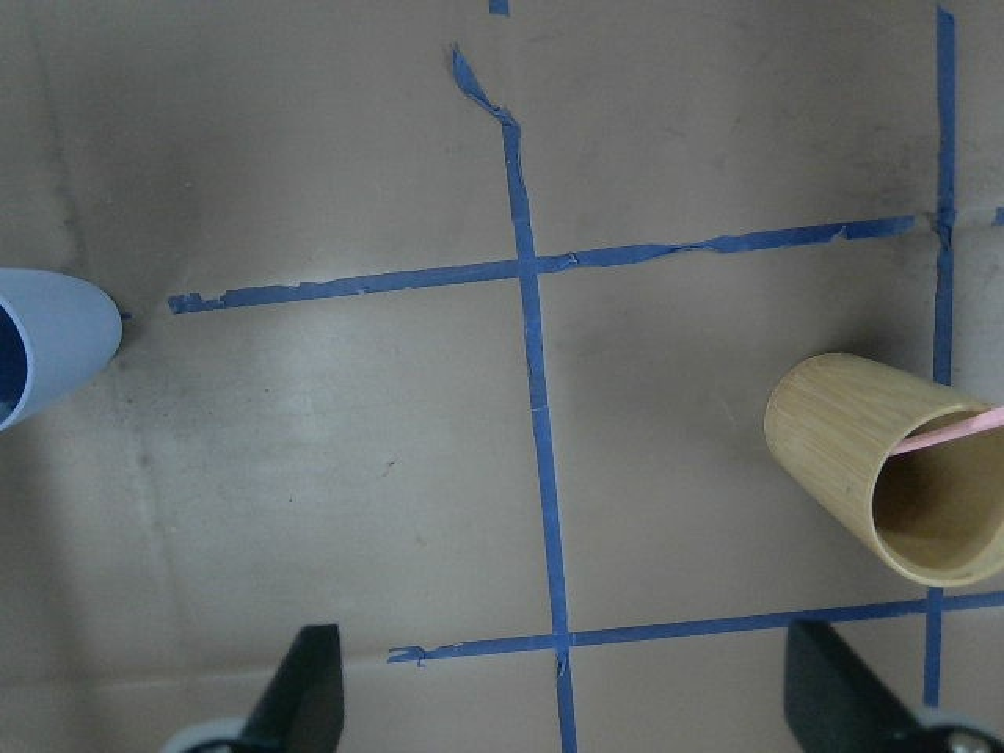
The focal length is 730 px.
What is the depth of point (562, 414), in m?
0.43
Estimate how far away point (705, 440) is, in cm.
43.8
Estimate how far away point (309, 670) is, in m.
0.12
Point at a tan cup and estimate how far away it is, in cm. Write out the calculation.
Pixel: (926, 509)
Edge pixels: (865, 543), (922, 379)
Apparent size = √((922 - 865)² + (543 - 379)²) = 174 px
Physical size ≈ 8.2 cm
Distance from the camera = focal length × physical size / apparent size = 730 × 8.2 / 174 = 34.4 cm
